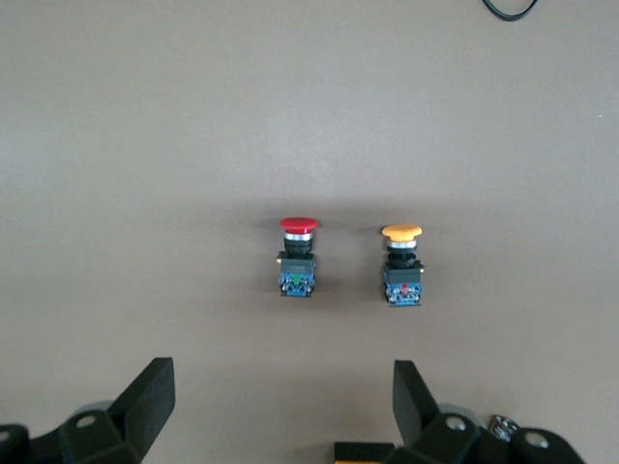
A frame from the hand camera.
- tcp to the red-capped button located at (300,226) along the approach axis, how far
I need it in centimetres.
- 21.1 cm
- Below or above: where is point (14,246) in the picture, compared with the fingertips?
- above
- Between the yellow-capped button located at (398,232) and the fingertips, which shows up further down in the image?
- the fingertips
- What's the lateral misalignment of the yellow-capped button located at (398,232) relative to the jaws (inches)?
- right 3.9 in
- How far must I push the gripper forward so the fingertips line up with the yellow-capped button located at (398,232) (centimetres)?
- 20.8 cm
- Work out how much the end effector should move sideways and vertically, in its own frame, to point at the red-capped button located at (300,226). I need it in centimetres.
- right 0.1 cm; up 4.2 cm
